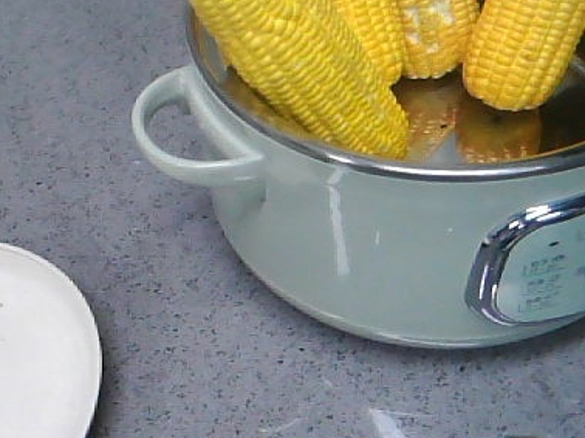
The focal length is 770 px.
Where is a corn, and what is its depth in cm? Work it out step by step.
Position in the image: (537, 11)
Edges: (483, 7), (575, 45)
Apparent size = √((575 - 483)² + (45 - 7)²) = 100 px
Physical size ≈ 4.7 cm
Distance from the camera = focal length × physical size / apparent size = 770 × 4.7 / 100 = 36.2 cm
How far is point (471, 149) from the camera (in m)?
0.403
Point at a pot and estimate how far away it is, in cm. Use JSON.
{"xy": [437, 251], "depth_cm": 30.1}
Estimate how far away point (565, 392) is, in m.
0.366
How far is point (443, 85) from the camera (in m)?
0.418
